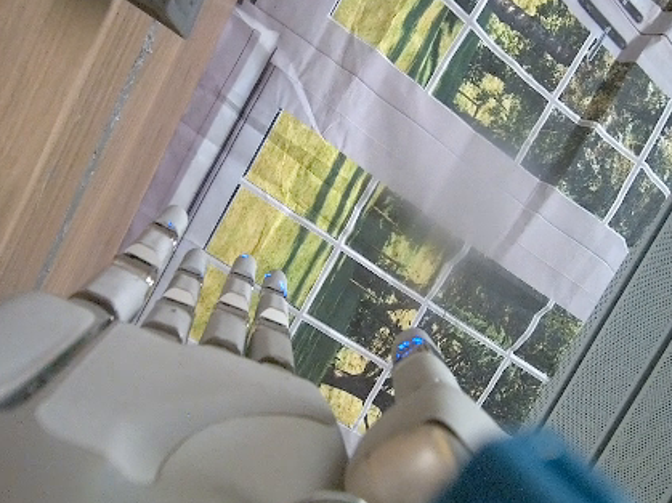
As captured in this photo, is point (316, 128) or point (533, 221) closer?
point (316, 128)

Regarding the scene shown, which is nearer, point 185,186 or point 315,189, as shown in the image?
point 185,186

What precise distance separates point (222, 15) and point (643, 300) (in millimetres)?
1656

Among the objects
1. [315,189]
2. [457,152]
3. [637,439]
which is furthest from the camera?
[637,439]

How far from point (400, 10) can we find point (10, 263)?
60.9 cm

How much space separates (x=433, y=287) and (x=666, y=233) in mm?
1328

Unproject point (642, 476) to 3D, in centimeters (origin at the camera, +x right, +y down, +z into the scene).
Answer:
(89.9, 62.9, 124.5)

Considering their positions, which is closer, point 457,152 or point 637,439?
point 457,152

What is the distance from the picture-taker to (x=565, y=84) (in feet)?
2.279

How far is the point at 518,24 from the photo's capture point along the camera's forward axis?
652 millimetres

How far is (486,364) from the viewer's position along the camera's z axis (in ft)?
2.417

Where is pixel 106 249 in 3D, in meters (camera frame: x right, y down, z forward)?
(-0.326, -0.004, 0.461)

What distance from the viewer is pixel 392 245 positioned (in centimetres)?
65.8

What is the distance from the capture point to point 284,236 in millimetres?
594

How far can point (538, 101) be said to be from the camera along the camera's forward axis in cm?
68.4

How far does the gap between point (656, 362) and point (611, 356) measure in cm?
12.2

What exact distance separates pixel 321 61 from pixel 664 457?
1444 mm

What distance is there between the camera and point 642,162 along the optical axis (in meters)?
0.743

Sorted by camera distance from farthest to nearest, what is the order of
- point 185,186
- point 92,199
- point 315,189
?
point 315,189 > point 185,186 > point 92,199

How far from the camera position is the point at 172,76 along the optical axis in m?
0.394

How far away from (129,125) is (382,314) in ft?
1.624

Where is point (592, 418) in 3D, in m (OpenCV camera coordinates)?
(0.866, 0.539, 1.407)

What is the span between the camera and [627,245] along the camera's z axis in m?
0.756
